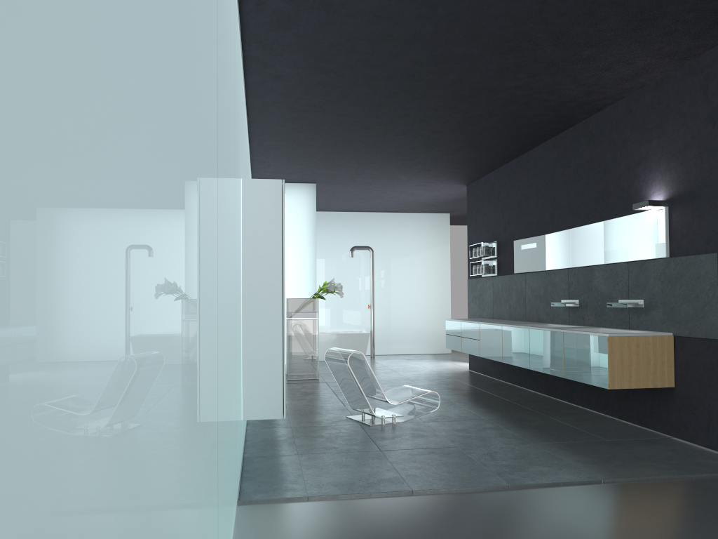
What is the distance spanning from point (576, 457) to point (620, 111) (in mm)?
4157

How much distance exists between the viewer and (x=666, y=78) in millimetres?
6517

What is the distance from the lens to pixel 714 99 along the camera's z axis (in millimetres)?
5832

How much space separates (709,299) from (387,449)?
3.37 meters

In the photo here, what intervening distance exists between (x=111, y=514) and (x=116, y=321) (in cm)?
23

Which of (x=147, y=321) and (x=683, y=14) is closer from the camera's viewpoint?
(x=147, y=321)

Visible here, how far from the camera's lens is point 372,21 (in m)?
5.23

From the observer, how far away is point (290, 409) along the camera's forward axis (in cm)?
827

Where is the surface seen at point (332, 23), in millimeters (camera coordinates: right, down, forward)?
(-229, -2195, 5263)

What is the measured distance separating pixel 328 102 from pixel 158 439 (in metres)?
6.73

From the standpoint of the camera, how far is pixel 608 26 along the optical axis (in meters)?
5.36

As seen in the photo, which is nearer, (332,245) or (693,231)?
(693,231)

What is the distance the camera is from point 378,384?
23.6ft

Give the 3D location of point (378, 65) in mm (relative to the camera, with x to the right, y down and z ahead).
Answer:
(193, -2173, 6218)

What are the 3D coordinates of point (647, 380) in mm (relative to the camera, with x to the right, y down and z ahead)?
(2942, 995, 6339)

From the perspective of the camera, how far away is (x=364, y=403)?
284 inches

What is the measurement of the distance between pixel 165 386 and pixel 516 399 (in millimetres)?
8360

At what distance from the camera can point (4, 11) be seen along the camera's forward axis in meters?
0.43

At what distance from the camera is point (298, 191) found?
12.3m

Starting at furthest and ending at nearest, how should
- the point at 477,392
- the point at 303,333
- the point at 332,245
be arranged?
the point at 332,245 → the point at 303,333 → the point at 477,392

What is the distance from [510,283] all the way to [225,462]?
27.0ft

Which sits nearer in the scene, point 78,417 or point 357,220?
point 78,417

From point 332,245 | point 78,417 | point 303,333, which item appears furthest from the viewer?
point 332,245
